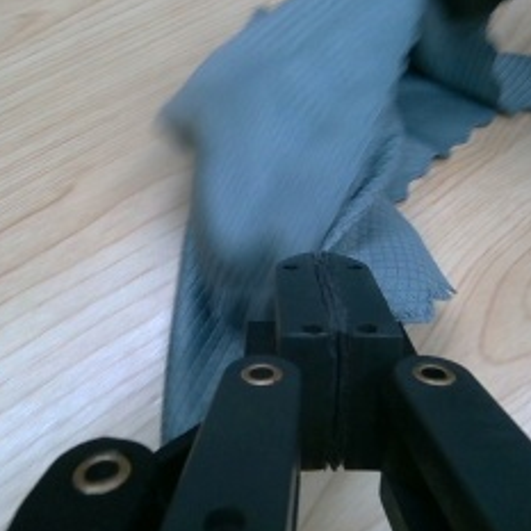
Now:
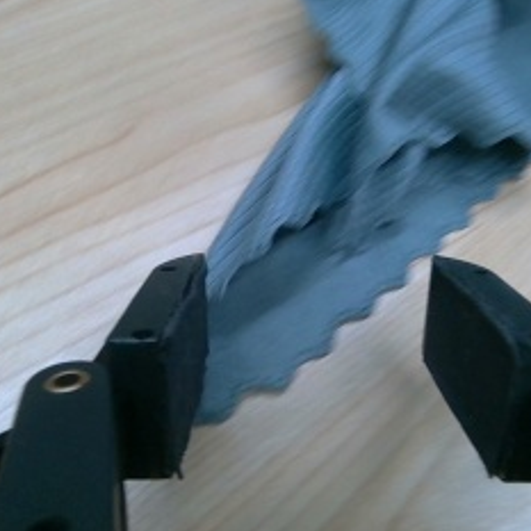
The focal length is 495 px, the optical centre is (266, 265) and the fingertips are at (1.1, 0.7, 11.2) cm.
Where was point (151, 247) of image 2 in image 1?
[97, 296]
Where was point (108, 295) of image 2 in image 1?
[62, 344]
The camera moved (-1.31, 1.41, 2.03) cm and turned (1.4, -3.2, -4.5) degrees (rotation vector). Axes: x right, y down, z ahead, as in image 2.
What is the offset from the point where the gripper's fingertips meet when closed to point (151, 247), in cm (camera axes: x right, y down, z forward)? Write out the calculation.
Same point in image 1: (97, 296)
Lens distortion: small
Without the rotation = (97, 296) rotated by (-1.4, 3.2, 4.5) degrees = (125, 295)
Shift in y = 295 - 247 = 48 px
Pixels from centre = 295 - 265 = 30 px
Depth = (focal length * move down - pixels from centre * move ahead) / shift = (495 * 1.41 - 30 * 2.03) / 48 = (697.95 - 60.9) / 48 = 637.05 / 48 = 13.3 cm
Right of the camera = (x - centre x) * depth / focal length = (151 - 266) * 13.3 / 495 = -3.1 cm
Down from the camera = (y - centre y) * depth / focal length = (247 - 265) * 13.3 / 495 = -0.5 cm
Offset = (right, down, depth) - fingertips = (-3.1, -0.5, 13.3) - (1.1, 0.7, 11.2) = (-4.2, -1.2, 2.1) cm
Would the fingertips close on that exact spot? no
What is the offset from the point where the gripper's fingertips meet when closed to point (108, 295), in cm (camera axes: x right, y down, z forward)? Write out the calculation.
Same point in image 1: (62, 344)
Lens distortion: small
Without the rotation = (62, 344) rotated by (-1.4, 3.2, 4.5) degrees = (87, 340)
Shift in y = 340 - 295 = 45 px
Pixels from centre = 340 - 265 = 75 px
Depth = (focal length * move down - pixels from centre * move ahead) / shift = (495 * 1.41 - 75 * 2.03) / 45 = (697.95 - 152.25) / 45 = 545.7 / 45 = 12.1 cm
Right of the camera = (x - centre x) * depth / focal length = (108 - 266) * 12.1 / 495 = -3.9 cm
Down from the camera = (y - centre y) * depth / focal length = (295 - 265) * 12.1 / 495 = 0.7 cm
Offset = (right, down, depth) - fingertips = (-3.9, 0.7, 12.1) - (1.1, 0.7, 11.2) = (-5.0, 0.0, 0.9) cm
Would the fingertips close on that exact spot? maybe
